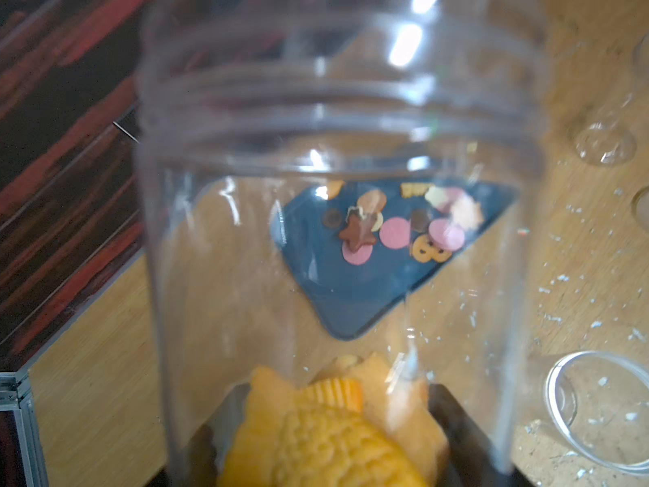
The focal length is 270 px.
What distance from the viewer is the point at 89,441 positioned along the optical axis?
0.39 meters

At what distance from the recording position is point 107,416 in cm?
39.5

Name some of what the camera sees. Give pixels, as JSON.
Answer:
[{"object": "fish-shaped cookie", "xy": [328, 434]}, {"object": "jar", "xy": [337, 126]}]

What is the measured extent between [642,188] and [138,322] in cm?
69.3

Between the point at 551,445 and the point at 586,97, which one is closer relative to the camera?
the point at 551,445

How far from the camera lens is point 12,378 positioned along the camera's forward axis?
0.48m

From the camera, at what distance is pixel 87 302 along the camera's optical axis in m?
0.49

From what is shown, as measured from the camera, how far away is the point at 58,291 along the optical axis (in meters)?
0.46

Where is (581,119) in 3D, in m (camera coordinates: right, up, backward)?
(0.335, 0.152, -0.342)

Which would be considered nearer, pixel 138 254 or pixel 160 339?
pixel 160 339

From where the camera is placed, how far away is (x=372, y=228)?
1.092 feet

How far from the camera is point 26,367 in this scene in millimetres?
478

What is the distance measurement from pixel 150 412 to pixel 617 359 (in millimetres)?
540

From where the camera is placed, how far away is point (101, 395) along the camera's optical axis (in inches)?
16.20

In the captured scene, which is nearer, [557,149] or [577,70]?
[557,149]

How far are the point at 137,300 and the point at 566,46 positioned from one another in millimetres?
760

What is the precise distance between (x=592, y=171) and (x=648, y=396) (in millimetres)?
229

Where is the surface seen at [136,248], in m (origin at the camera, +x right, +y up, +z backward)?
(-0.334, -0.009, -0.503)
